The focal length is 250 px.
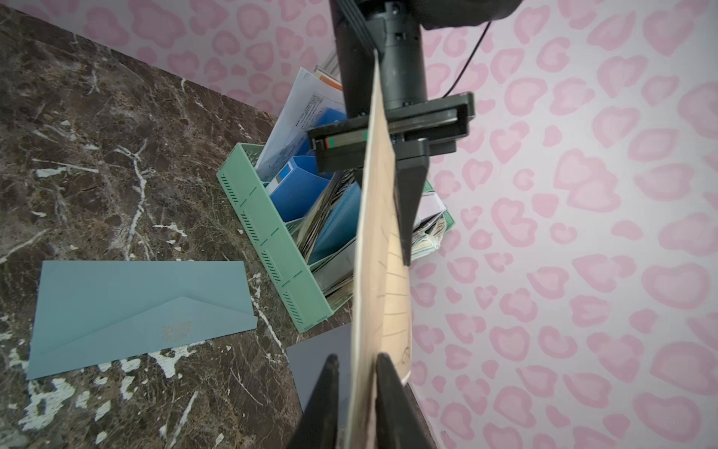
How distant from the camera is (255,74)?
2.171 ft

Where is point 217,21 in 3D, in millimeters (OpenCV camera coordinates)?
(-299, -409, 541)

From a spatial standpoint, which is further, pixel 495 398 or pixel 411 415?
pixel 495 398

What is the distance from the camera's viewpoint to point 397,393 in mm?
73

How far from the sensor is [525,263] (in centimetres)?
50.7

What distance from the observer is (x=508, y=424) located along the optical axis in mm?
526

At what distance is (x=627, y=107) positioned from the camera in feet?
1.411

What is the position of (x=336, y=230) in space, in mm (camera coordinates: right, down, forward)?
(-33, 8, 426)

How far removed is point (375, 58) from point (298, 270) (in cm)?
33.7

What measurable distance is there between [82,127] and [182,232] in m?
0.189

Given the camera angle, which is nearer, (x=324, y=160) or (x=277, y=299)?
(x=324, y=160)

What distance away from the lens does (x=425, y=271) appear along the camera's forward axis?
0.612 meters

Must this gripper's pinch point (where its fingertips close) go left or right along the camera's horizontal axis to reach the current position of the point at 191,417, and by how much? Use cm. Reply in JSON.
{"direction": "left", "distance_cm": 19.1}

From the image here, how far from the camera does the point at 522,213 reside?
51.0 centimetres

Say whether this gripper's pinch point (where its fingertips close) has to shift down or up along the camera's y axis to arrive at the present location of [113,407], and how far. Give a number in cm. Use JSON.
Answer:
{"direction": "down", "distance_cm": 12.0}

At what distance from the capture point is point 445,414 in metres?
0.592

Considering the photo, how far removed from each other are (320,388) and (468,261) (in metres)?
0.555

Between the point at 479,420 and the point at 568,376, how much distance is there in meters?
0.205

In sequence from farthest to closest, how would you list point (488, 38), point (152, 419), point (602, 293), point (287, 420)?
point (488, 38) → point (602, 293) → point (287, 420) → point (152, 419)

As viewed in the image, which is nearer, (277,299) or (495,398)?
(277,299)

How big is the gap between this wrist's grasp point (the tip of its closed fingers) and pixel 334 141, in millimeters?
121

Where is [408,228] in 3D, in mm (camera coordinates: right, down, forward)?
(36, 2, 174)

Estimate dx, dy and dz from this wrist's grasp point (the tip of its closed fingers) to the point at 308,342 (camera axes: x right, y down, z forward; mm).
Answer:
(-86, 146, 355)

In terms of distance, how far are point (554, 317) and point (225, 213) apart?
0.650 metres

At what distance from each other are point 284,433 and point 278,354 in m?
0.096

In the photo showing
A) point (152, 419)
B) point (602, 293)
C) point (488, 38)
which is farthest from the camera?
point (488, 38)

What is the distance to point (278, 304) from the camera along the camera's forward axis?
0.446m
